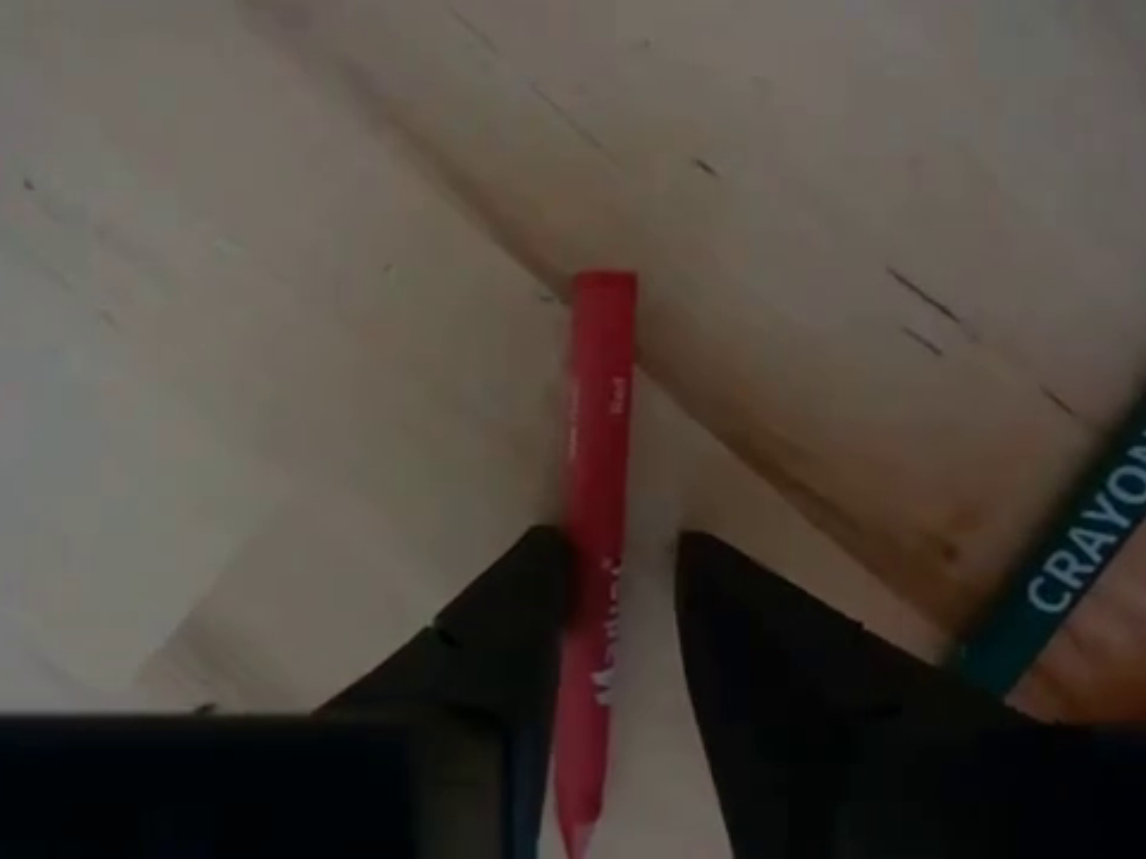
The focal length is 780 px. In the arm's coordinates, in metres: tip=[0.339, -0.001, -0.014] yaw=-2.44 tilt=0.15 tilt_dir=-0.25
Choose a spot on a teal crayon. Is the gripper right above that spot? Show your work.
Teal crayon: at (1132, 487)
Going straight down, the gripper lands at: (635, 571)
Offset right in the picture ≈ 0.063 m
Offset up in the picture ≈ 0.015 m
Picture right, in the arm's axes = (cos(yaw), sin(yaw)) = (cos(-2.44), sin(-2.44)) = (-0.764, -0.645)
Picture up, in the arm's axes = (-sin(yaw), cos(yaw)) = (0.645, -0.764)
Move = offset right × picture right + offset up × picture up = 0.063 × (-0.764, -0.645) + 0.015 × (0.645, -0.764) = (-0.038, -0.052) m
Goal = tip + move = (0.339, -0.001) + (-0.038, -0.052) = (0.301, -0.053) m
Distance to move = √((-0.038)² + (-0.052)²) = 0.064 m
Lined up (within 0.02 m)? 0.064 ≥ 0.02, so no
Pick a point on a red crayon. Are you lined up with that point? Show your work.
Red crayon: at (598, 454)
Going straight down, the gripper lands at: (635, 571)
Offset right in the picture ≈ -0.004 m
Offset up in the picture ≈ 0.019 m
Picture right, in the arm's axes = (cos(yaw), sin(yaw)) = (cos(-2.44), sin(-2.44)) = (-0.764, -0.645)
Picture up, in the arm's axes = (-sin(yaw), cos(yaw)) = (0.645, -0.764)
Move = offset right × picture right + offset up × picture up = -0.004 × (-0.764, -0.645) + 0.019 × (0.645, -0.764) = (0.015, -0.012) m
Goal = tip + move = (0.339, -0.001) + (0.015, -0.012) = (0.354, -0.013) m
Distance to move = √(0.015² + (-0.012)²) = 0.019 m
Lined up (within 0.02 m)? 0.019 < 0.02, so yes
